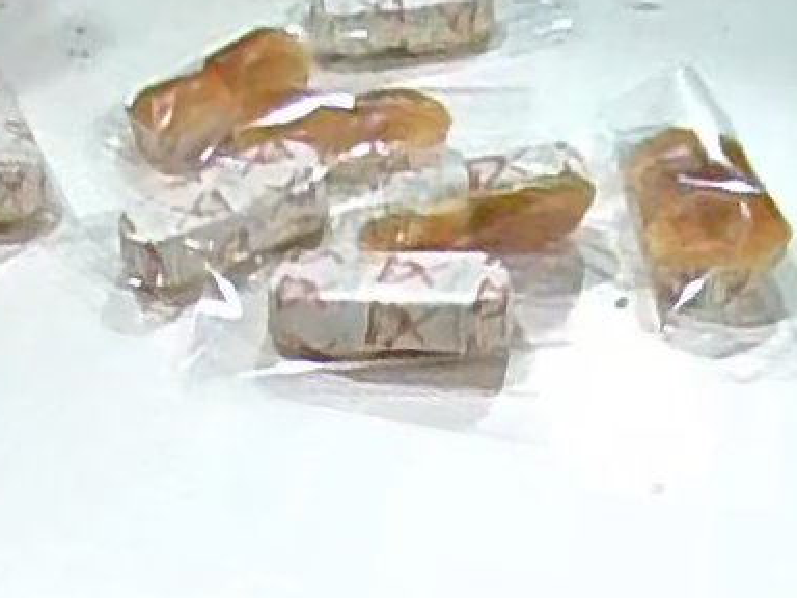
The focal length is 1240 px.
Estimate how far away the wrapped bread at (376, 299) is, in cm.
71.0
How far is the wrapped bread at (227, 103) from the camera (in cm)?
89.9
